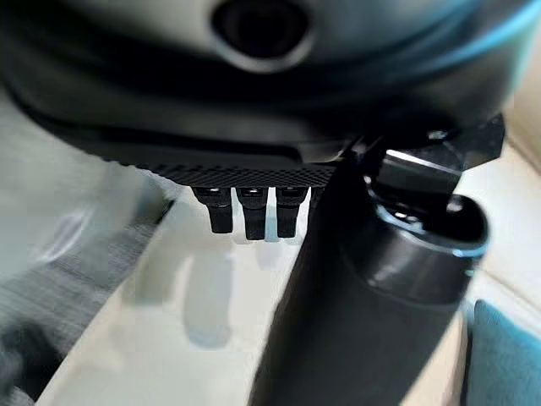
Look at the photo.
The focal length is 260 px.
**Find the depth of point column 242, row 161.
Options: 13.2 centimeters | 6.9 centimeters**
6.9 centimeters

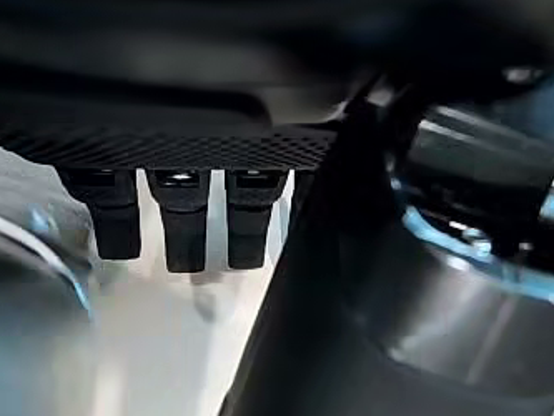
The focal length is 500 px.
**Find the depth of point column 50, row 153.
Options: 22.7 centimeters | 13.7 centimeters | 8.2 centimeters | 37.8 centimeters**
8.2 centimeters

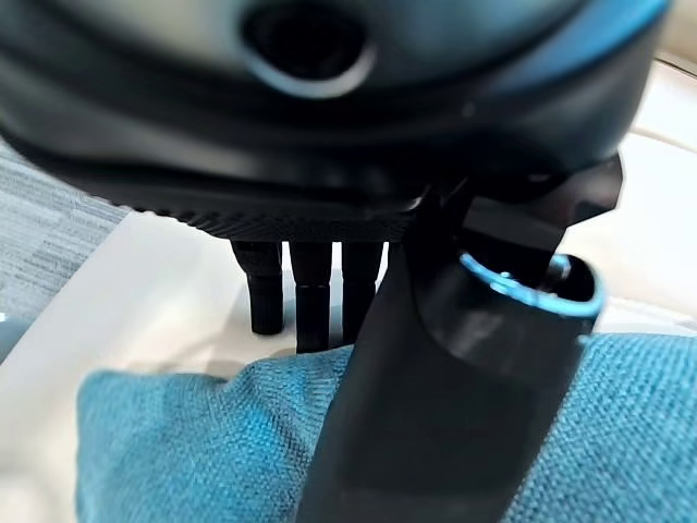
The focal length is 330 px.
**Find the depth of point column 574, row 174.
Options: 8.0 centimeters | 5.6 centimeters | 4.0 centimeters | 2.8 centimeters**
5.6 centimeters

